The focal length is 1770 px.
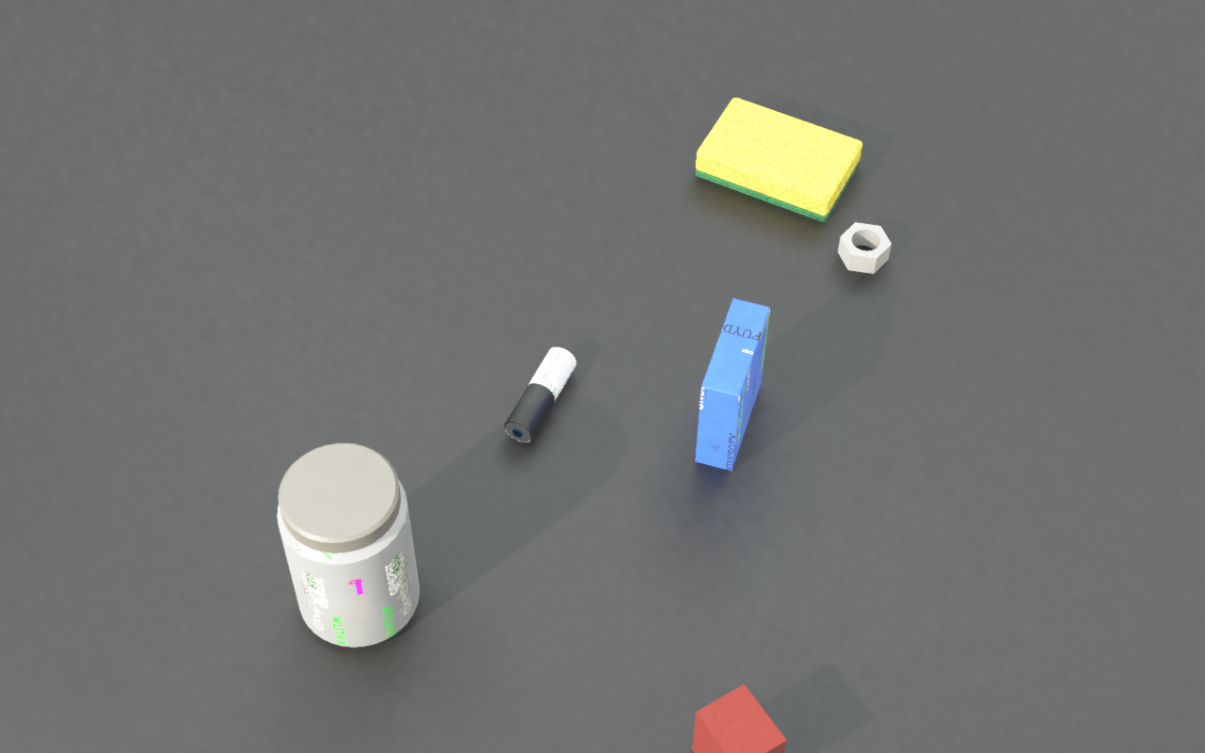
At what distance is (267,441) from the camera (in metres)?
1.186

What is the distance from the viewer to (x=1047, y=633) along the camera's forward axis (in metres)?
1.100

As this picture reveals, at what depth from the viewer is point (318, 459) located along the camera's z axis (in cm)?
102.8

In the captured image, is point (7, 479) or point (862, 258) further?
point (862, 258)

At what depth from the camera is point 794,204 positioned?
1.311 meters

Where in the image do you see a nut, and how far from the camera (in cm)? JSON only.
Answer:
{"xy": [868, 239], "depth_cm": 129.1}

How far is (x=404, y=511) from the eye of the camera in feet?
3.377

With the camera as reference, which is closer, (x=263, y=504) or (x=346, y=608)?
(x=346, y=608)

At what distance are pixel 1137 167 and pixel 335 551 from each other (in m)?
0.706

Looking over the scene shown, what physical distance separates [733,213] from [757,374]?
0.183 meters

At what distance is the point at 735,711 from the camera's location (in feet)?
3.324

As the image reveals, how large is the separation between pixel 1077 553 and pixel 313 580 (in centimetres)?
48.5

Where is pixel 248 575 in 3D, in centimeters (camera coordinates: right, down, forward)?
(-22.5, 12.6, 112.2)

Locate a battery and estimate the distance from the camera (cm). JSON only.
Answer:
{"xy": [540, 394], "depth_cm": 118.6}

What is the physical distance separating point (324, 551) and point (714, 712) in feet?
0.792

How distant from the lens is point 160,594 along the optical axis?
3.652ft

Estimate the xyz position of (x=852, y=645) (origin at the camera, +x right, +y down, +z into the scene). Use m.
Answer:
(0.155, 0.166, 1.094)

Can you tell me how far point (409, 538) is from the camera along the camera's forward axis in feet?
3.437

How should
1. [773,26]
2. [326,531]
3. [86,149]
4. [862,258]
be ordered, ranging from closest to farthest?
[326,531] → [862,258] → [86,149] → [773,26]
